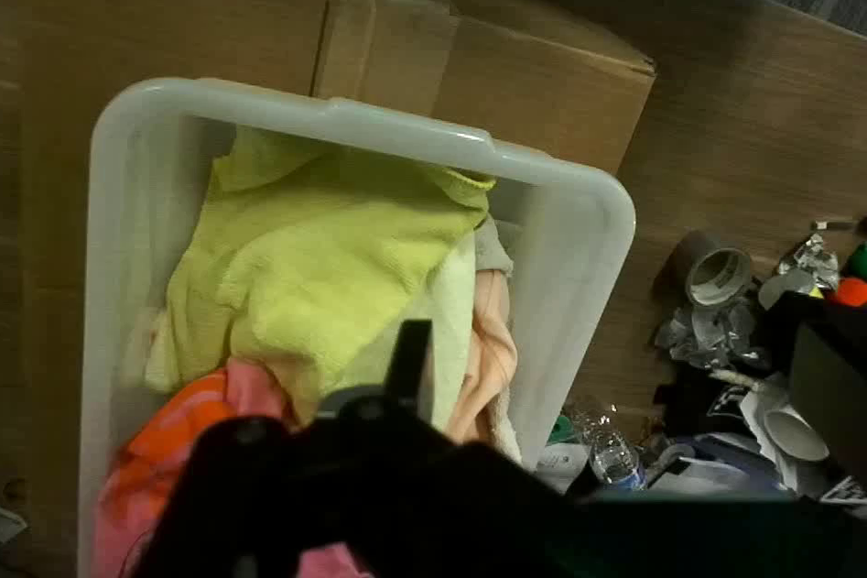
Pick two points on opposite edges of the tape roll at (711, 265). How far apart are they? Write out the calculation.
Actual size: about 10.1 cm
Edges: (674, 254), (743, 290)
Size in the image = sqrt((743 - 674)^2 + (290 - 254)^2) = 78 px
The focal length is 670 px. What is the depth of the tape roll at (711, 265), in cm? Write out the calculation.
Depth = focal length * actual size / size in the image = 670 * 10.1 / 78 = 86.8 cm
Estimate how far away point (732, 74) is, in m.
0.74
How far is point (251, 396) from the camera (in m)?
0.39
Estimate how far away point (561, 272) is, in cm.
41.0
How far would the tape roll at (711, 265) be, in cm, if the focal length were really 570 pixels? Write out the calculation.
Depth = focal length * actual size / size in the image = 570 * 10.1 / 78 = 73.8 cm
